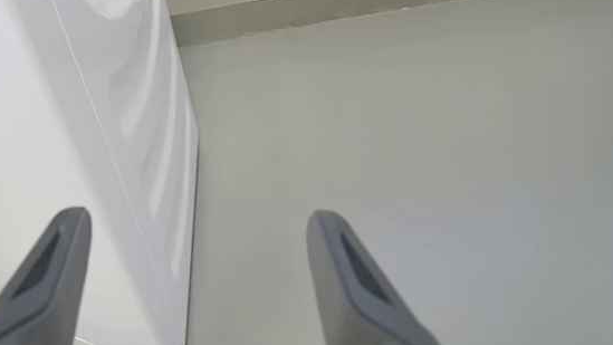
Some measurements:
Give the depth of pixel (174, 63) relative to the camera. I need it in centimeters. 63.6 cm
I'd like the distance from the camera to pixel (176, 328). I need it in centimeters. 49.6 cm
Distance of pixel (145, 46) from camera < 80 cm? Yes
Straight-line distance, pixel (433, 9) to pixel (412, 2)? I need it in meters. 0.036 m
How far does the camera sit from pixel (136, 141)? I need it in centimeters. 43.4 cm
